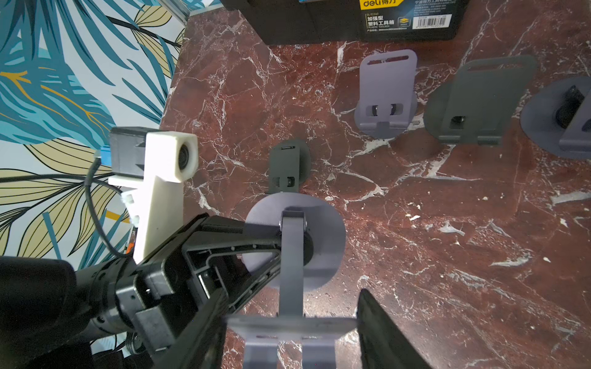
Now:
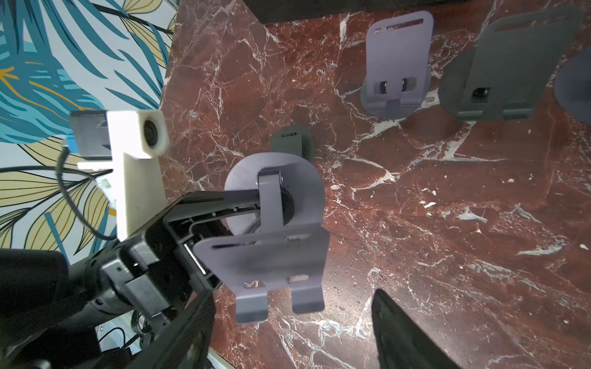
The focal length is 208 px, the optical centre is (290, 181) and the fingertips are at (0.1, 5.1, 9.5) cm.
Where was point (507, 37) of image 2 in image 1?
[479, 76]
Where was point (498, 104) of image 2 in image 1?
[472, 131]
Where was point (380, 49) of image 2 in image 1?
[371, 79]
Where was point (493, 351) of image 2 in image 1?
[470, 355]
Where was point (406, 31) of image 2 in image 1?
[394, 65]
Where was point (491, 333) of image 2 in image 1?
[468, 338]
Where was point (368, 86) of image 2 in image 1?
[361, 108]
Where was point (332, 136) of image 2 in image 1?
[328, 151]
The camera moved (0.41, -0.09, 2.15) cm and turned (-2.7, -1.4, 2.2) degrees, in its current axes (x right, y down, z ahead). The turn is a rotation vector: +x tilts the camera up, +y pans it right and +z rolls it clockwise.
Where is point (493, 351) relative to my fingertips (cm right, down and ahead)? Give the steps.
Match in image 1: (470, 355)
Lens distortion: small, but non-square pixels can throw off triangulation
Estimated depth ≈ 21.5 cm
Right of the camera ≈ 21.1 cm
Down from the camera ≈ 16.4 cm
From the fingertips = (right, down, depth) - fingertips = (21.1, 16.4, 21.5) - (0.1, 5.1, 9.5) = (21.0, 11.3, 12.0) cm
Would closing now pinch that exact spot? no
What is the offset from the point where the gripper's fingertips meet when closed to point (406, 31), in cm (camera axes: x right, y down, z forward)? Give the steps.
Match in image 1: (394, 65)
Lens distortion: small, but non-square pixels can throw off triangulation
Estimated depth ≈ 19.9 cm
Right of the camera ≈ 11.2 cm
Down from the camera ≈ -13.4 cm
From the fingertips = (right, down, depth) - fingertips = (11.2, -13.4, 19.9) - (0.1, 5.1, 9.5) = (11.1, -18.5, 10.4) cm
Would closing now pinch that exact spot? no
